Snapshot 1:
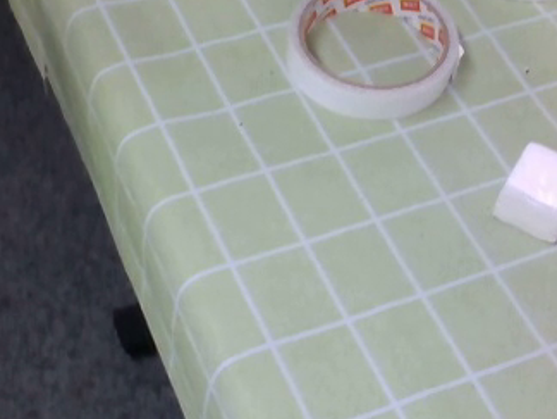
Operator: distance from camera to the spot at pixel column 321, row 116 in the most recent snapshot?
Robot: Estimated at 573 millimeters.
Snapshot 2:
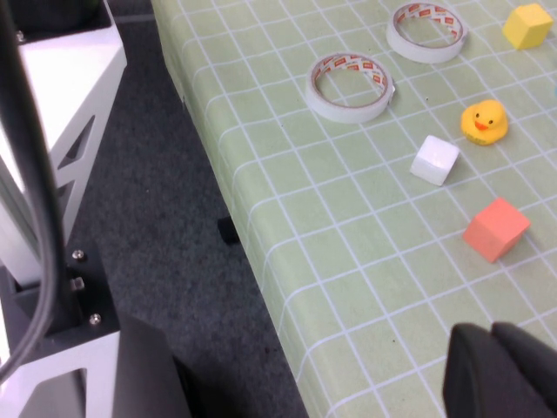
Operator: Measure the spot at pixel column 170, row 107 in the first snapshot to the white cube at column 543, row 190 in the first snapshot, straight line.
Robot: About 200 millimeters apart.
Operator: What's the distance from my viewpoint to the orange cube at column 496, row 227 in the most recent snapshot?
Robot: The depth is 458 millimeters.
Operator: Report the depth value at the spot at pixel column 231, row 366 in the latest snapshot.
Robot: Estimated at 1097 millimeters.
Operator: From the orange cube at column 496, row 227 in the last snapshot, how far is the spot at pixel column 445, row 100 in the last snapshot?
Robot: I get 187 millimeters.
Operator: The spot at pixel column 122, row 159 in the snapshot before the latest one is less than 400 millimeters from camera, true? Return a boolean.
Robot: False
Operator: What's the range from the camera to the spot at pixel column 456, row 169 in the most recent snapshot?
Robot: Around 535 millimeters.
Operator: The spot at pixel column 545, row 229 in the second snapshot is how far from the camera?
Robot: I'd estimate 502 millimeters.
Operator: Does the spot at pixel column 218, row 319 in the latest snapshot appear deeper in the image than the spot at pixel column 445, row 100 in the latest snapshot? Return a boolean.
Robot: True
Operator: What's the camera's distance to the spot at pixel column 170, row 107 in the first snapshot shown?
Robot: Maybe 569 millimeters.
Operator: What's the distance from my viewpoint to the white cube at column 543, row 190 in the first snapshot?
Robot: Maybe 518 millimeters.
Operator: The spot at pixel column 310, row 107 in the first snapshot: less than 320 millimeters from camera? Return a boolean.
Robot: False
